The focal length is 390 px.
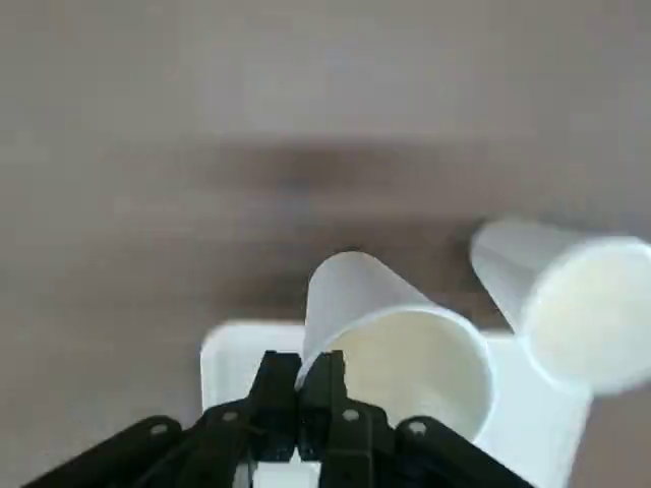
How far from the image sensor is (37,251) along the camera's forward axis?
0.28 meters

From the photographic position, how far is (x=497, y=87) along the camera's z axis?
252 mm

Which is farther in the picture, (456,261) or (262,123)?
(456,261)

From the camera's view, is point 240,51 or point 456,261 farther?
point 456,261

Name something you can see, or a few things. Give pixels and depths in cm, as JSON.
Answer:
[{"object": "mat", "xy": [222, 350], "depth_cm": 29.7}]

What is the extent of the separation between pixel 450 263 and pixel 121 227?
0.23m

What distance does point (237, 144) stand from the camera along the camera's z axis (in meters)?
0.26

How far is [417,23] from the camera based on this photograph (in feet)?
0.79

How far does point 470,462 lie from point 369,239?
0.660ft

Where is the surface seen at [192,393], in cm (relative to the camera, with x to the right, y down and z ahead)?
(-10.8, 11.6, 31.1)

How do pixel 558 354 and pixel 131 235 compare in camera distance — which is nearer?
pixel 558 354

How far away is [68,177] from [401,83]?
0.750 ft

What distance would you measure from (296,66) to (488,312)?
221mm

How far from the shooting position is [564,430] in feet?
1.07

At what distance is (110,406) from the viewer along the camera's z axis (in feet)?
1.02

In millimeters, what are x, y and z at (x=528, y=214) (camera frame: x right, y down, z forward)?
(141, -24, 276)

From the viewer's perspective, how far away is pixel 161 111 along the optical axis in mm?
251

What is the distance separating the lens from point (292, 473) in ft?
1.09
